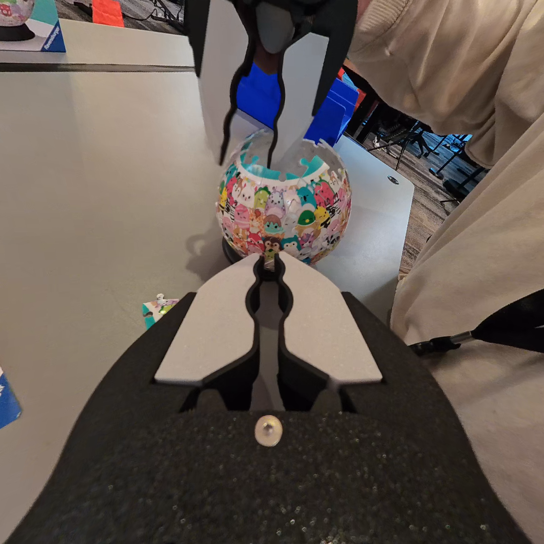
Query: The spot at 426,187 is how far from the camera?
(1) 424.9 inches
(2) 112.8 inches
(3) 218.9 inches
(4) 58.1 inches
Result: 2
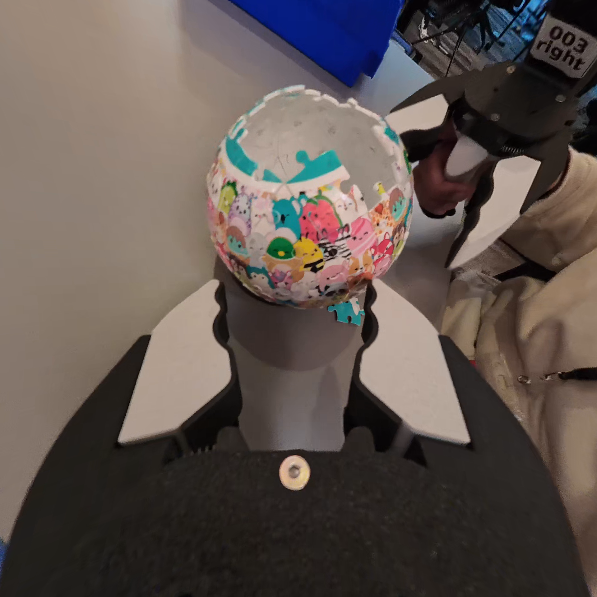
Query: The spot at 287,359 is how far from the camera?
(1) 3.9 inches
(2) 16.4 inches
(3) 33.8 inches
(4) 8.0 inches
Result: 4
